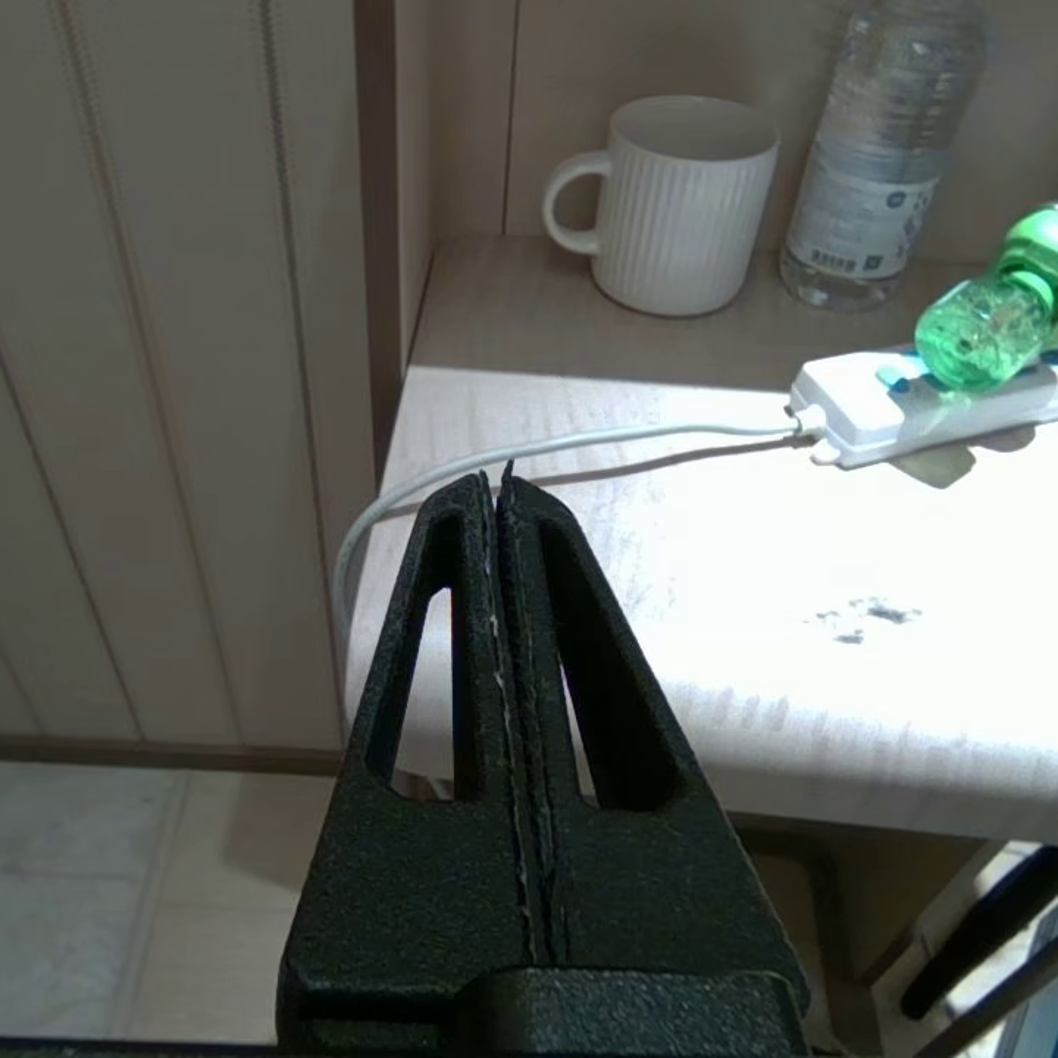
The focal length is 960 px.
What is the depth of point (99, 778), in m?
1.081
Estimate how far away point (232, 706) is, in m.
0.996
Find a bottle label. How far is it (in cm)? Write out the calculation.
Location: (860, 215)
Opposite edges: (798, 205), (916, 235)
Size in the image = sqrt((916 - 798)^2 + (235 - 205)^2) = 122 px
True size ≈ 6.1 cm
Depth = focal length * true size / size in the image = 960 * 6.1 / 122 = 48.0 cm
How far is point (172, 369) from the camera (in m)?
0.691
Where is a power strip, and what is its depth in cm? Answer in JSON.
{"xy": [880, 413], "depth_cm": 42.3}
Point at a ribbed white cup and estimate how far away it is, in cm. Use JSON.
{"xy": [684, 166], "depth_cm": 46.2}
